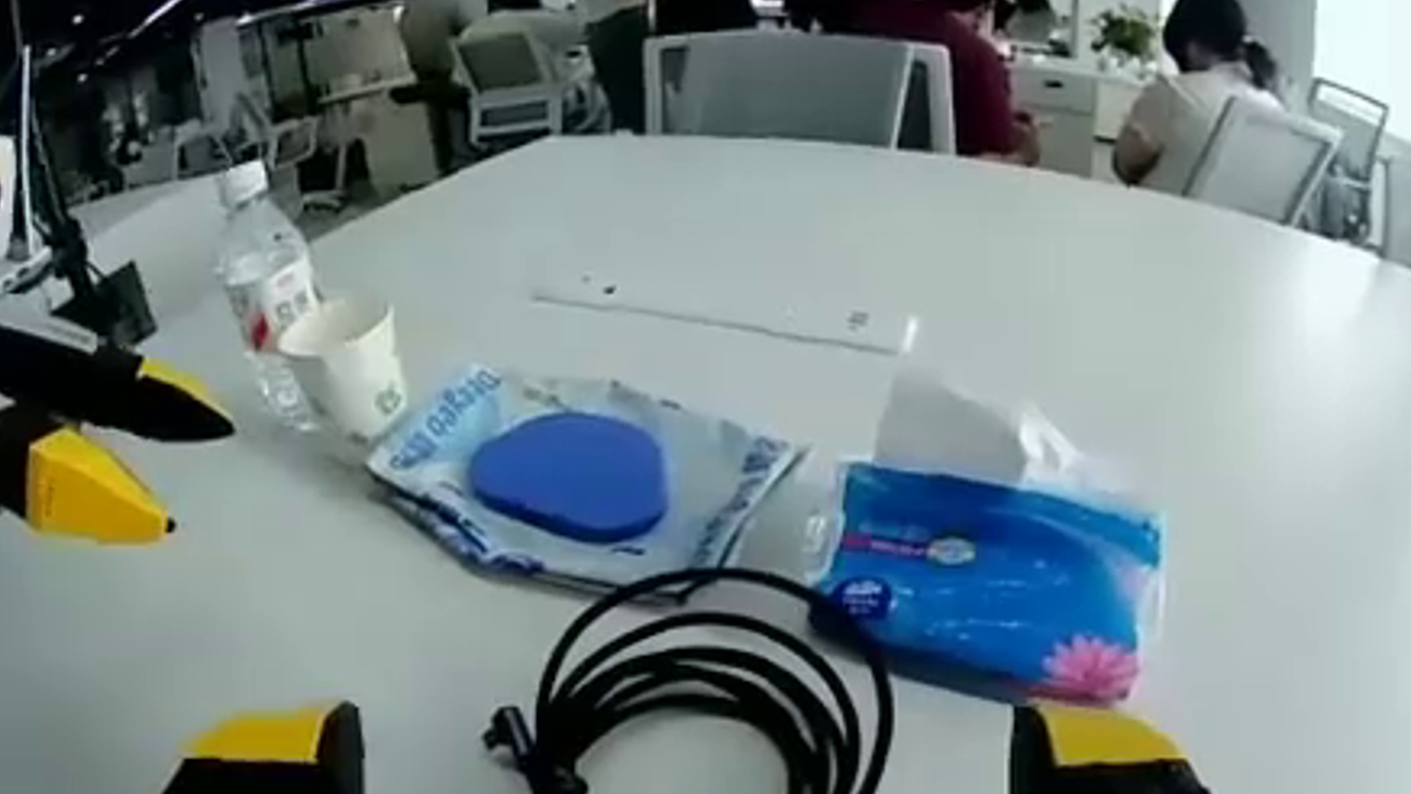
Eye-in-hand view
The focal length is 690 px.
<question>Suppose the lens is sharp at the distance of the blue tissue pack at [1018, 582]. Is the plastic bottle at [266, 266] blurry from being behind the focus or in front of the focus?</question>
<answer>Behind the focus</answer>
<question>Horizontally speaking, is the blue tissue pack between the paper cup and the right edge of the image?</question>
<answer>Yes</answer>
<question>If this photo were mirrored left-to-right, would the paper cup then appear to the right of the blue tissue pack?</question>
<answer>Yes</answer>
<question>If a sideways scanning beam hits the blue disc after the plastic bottle at [266, 266], is it travelling toward the left or right?</question>
<answer>Right</answer>
<question>Suppose the robot spins its wrist half a turn around the camera's viewing axis. Would the blue disc then appear left or right of the plastic bottle at [266, 266]?</question>
<answer>Left</answer>
<question>Stretching a string straight from the camera to each, which of the blue disc or the blue tissue pack needs less string?</question>
<answer>The blue tissue pack</answer>
